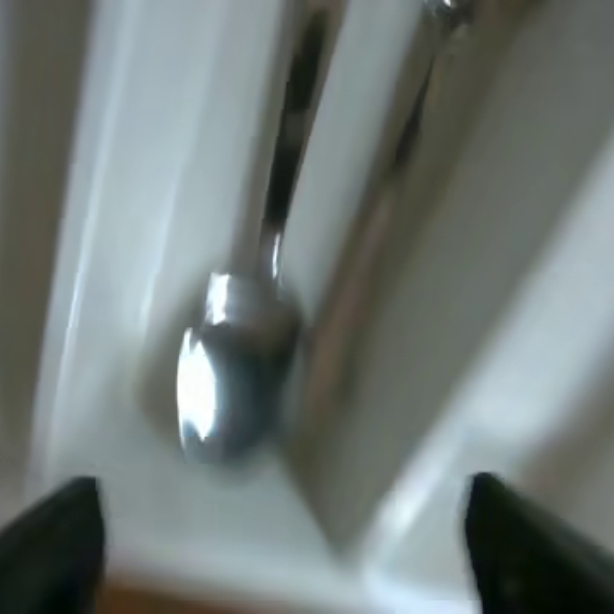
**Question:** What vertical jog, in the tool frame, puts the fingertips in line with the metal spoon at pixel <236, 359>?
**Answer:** 22 mm down.

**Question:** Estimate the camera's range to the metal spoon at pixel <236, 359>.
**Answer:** 181 mm.

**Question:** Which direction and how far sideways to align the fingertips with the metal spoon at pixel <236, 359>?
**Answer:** 16 mm left.

